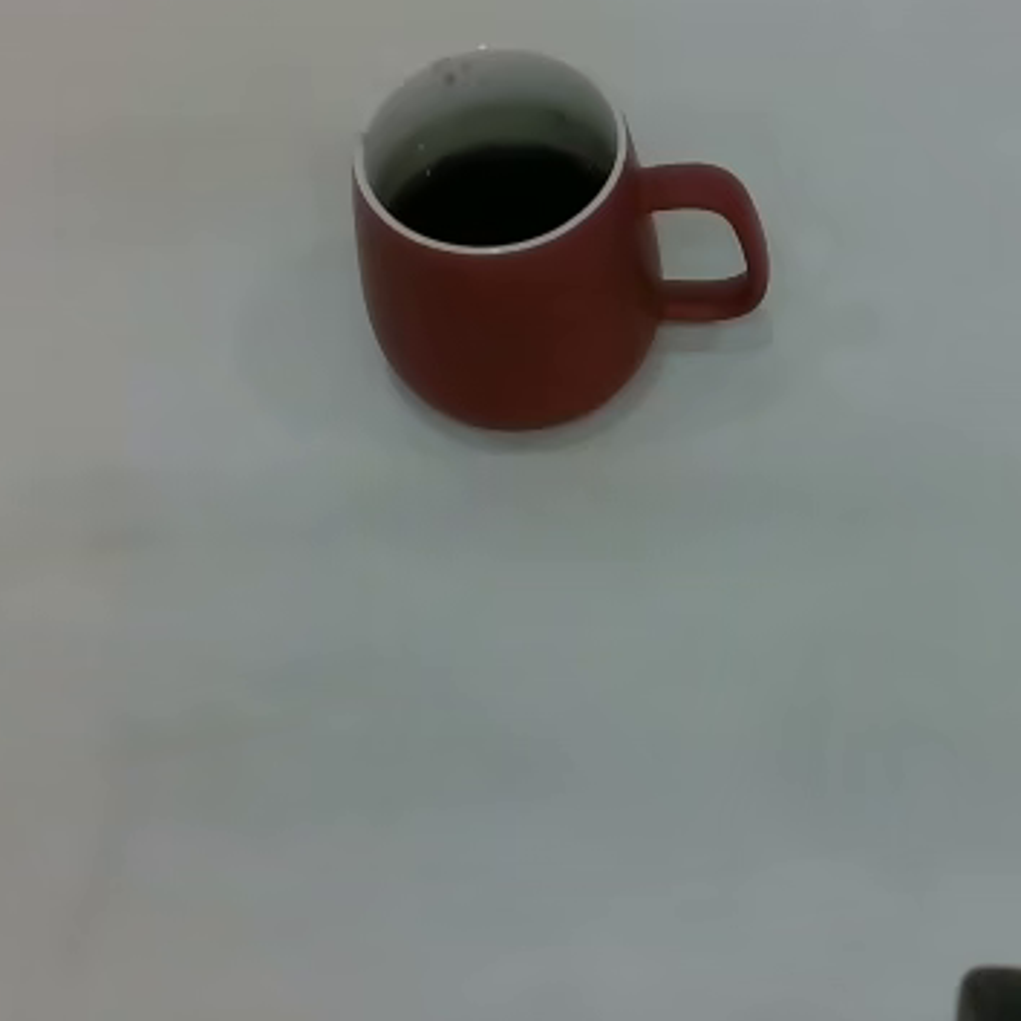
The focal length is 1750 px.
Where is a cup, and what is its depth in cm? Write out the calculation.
Location: (514, 252)
Opposite edges: (431, 63), (631, 377)
Size in pixels = sqrt((631 - 431)^2 + (377 - 63)^2) = 372 px
Physical size ≈ 11.3 cm
Depth = focal length * physical size / size in pixels = 1750 * 11.3 / 372 = 53.2 cm
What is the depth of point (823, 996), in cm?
48.0
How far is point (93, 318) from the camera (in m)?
0.59
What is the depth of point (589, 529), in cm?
55.3
